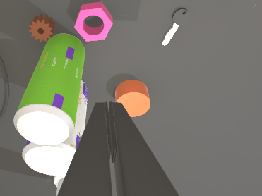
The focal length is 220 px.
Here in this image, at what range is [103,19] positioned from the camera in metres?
0.236

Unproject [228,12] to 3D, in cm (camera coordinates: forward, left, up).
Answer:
(26.9, -11.1, 10.1)

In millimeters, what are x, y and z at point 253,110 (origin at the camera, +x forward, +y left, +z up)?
(390, -189, -17)

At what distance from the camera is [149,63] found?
0.308 metres

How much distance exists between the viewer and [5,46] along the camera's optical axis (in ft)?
0.872

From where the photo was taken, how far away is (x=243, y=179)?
543 mm

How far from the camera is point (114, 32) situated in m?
0.270

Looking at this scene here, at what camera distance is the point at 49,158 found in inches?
9.19

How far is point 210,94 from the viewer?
1.173ft

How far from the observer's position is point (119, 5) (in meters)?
0.247

